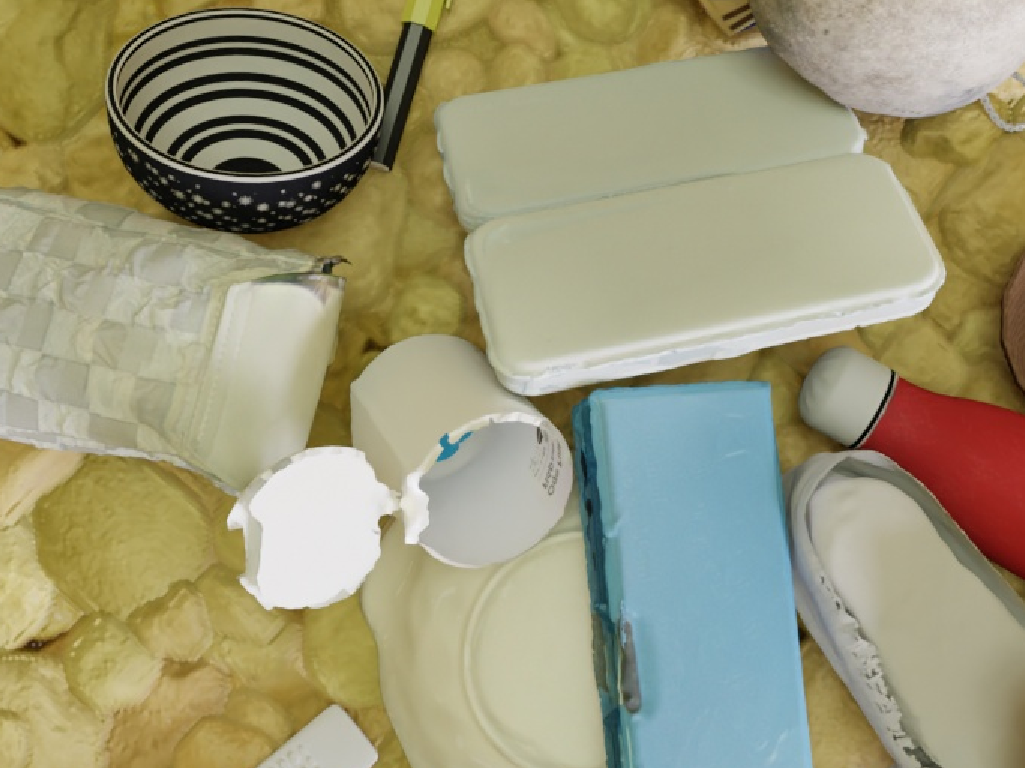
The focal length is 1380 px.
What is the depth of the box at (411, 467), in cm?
59.5
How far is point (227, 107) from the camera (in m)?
0.609
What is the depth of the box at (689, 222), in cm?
64.3
